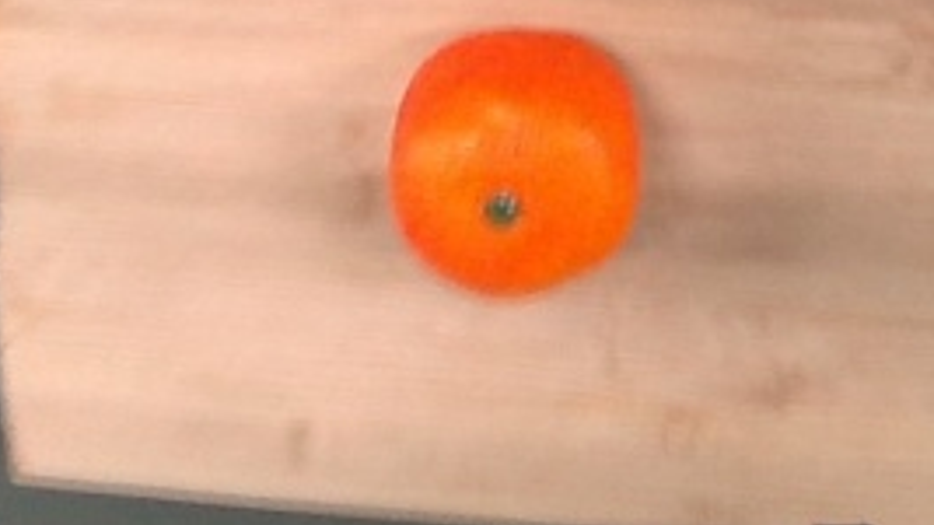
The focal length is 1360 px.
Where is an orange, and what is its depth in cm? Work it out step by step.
Position in the image: (512, 162)
Edges: (515, 29), (515, 295)
Size in the image = 295 - 29 = 266 px
True size ~ 7.1 cm
Distance from the camera = focal length * true size / size in the image = 1360 * 7.1 / 266 = 36.3 cm
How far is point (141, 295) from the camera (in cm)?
42.4
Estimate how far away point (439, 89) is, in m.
0.35
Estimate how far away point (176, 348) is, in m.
0.43
